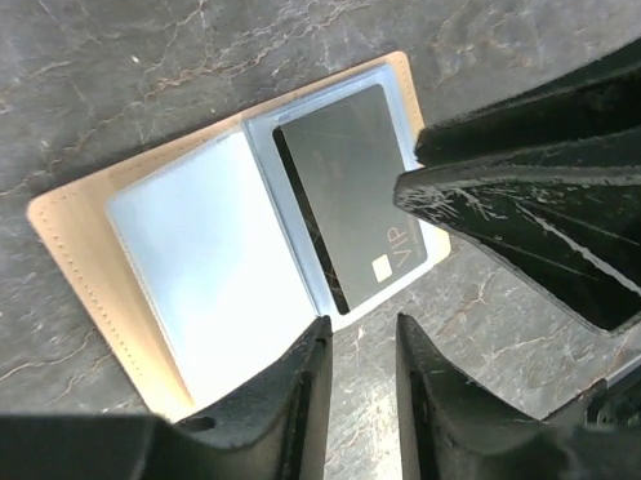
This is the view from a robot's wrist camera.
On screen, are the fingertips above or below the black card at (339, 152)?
below

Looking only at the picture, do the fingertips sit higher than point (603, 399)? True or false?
true

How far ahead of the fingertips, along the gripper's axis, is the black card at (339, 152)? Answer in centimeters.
8.7

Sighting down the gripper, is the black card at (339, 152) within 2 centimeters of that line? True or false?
true

